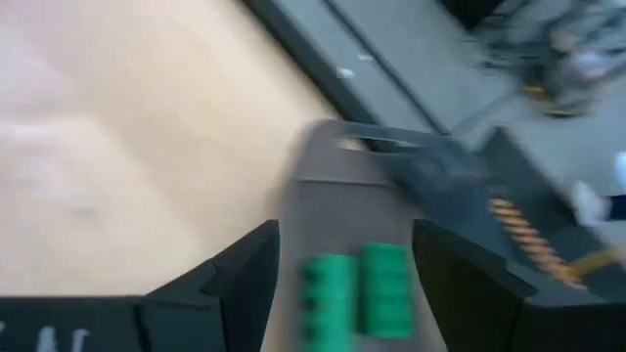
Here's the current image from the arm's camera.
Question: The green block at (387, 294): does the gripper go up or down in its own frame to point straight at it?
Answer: Go down.

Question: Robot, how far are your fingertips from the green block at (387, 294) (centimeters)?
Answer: The green block at (387, 294) is 11.9 centimeters away.

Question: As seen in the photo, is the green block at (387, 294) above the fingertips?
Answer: No.

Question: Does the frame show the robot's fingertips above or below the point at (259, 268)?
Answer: The robot's fingertips appear above the point at (259, 268) in the frame.

